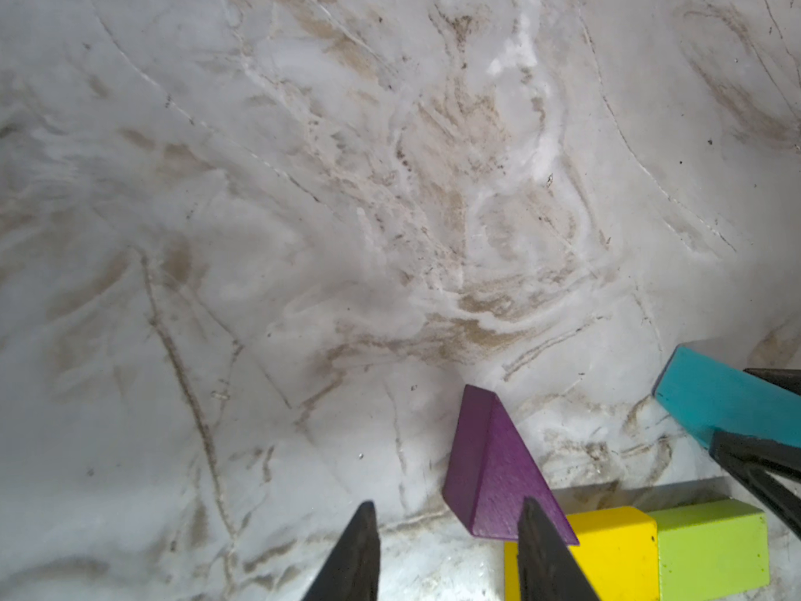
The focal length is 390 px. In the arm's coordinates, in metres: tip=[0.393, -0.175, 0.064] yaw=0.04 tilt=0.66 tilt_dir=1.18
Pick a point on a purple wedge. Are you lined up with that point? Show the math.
Purple wedge: at (493, 474)
Going straight down, the gripper lands at: (405, 461)
Gap right in the picture ≈ 0.022 m
Gap up in the picture ≈ 0.002 m
Picture right, in the arm's axes = (cos(yaw), sin(yaw)) = (cos(0.04), sin(0.04)) = (0.999, 0.040)
Picture up, in the arm's axes = (-sin(yaw), cos(yaw)) = (-0.040, 0.999)
Move = gap right · picture right + gap up · picture up = 0.022 · (0.999, 0.040) + 0.002 · (-0.040, 0.999) = (0.022, 0.003) m
New position = tip + move = (0.393, -0.175) + (0.022, 0.003) = (0.415, -0.172) m
Distance to move = √(0.022² + 0.003²) = 0.022 m
Lined up (within 0.02 m)? 0.022 ≥ 0.02, so no
